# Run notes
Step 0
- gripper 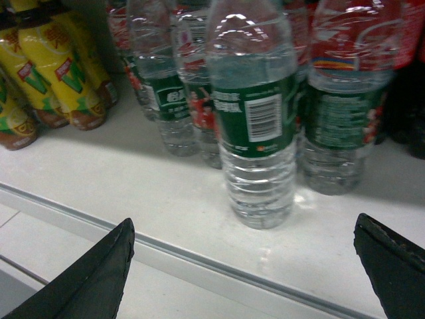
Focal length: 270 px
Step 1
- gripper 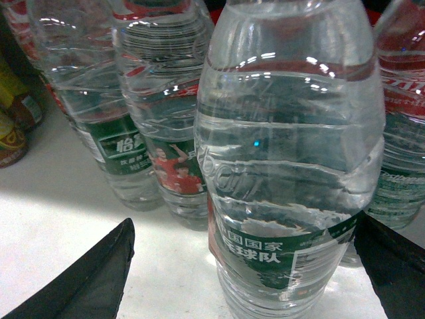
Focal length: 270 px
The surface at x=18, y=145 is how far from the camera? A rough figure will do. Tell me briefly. Looks like 329 mm.
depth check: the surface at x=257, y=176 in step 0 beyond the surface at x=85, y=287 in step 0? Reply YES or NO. YES
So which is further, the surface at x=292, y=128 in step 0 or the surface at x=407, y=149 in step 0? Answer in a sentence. The surface at x=407, y=149 in step 0 is the farther one.
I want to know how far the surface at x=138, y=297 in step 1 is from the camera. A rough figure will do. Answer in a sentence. I'd say 211 mm.
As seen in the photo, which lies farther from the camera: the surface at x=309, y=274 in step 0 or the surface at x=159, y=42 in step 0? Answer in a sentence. The surface at x=159, y=42 in step 0 is further.
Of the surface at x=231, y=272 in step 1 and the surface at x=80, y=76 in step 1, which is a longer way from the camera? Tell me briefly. Farther: the surface at x=80, y=76 in step 1
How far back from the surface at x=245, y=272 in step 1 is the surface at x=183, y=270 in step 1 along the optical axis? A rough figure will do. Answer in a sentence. My estimate is 127 mm.
